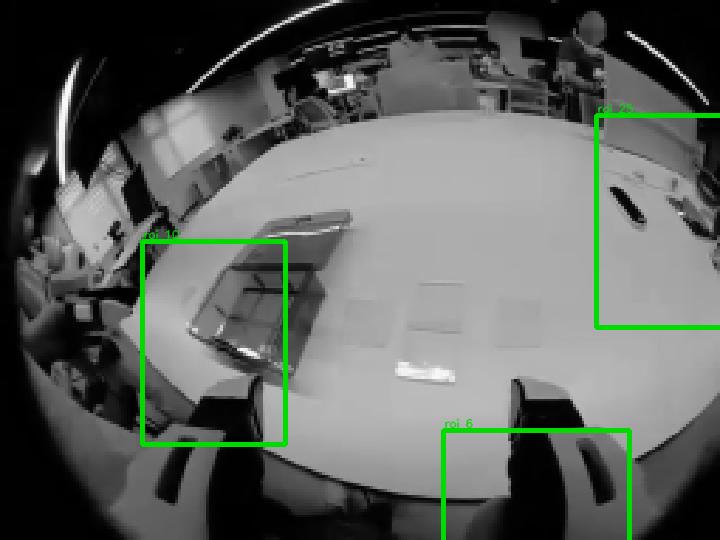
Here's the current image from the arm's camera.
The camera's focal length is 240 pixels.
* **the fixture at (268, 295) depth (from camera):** 30.0 centimeters
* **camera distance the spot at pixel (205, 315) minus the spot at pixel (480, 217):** -5.4 centimeters
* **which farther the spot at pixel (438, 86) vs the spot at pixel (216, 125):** the spot at pixel (216, 125)
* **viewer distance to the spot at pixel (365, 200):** 40.4 centimeters
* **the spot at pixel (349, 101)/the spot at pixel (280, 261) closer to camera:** the spot at pixel (280, 261)
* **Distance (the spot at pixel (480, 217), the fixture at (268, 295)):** 31.5 centimeters
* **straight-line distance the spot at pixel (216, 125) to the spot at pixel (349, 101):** 317.8 centimeters
